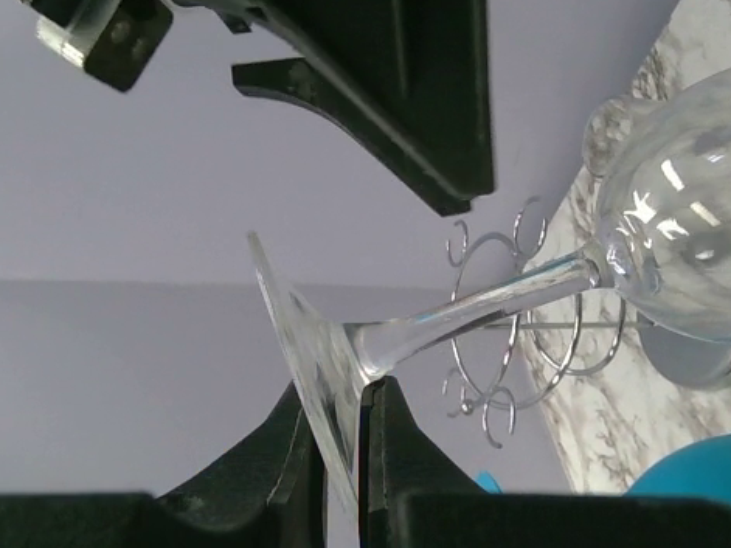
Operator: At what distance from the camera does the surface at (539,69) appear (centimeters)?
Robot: 71.4 centimetres.
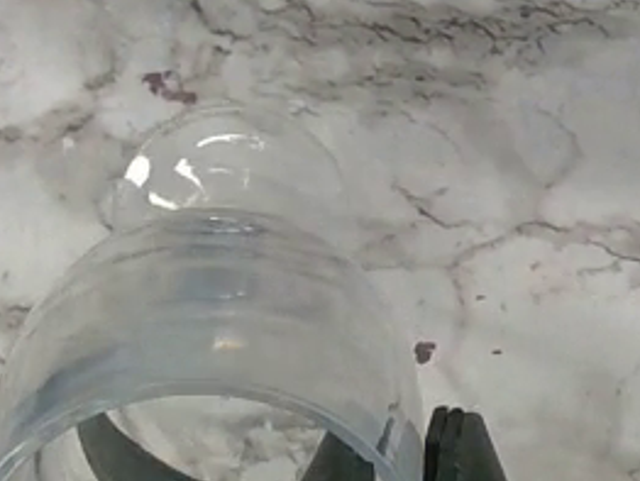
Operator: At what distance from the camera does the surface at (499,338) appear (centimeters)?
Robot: 35.1 centimetres.
